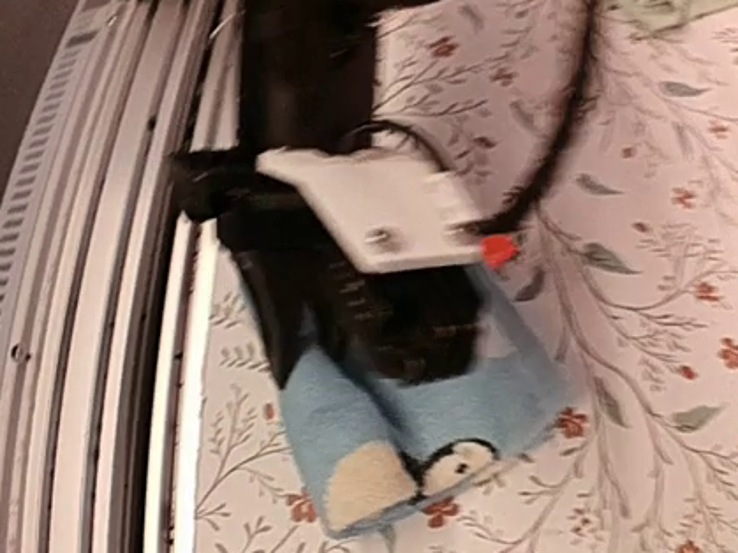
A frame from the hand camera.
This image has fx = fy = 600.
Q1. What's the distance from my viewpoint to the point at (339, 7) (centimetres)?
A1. approximately 18.2 centimeters

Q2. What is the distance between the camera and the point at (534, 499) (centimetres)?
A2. approximately 25.5 centimeters

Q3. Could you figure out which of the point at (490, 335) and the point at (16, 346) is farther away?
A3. the point at (16, 346)

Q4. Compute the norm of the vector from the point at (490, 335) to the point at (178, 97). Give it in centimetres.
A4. approximately 26.4 centimeters

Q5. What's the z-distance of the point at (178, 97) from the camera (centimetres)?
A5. approximately 38.4 centimeters

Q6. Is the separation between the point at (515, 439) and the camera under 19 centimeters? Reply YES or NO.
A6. NO

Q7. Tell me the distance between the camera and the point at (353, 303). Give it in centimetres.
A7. approximately 16.2 centimeters

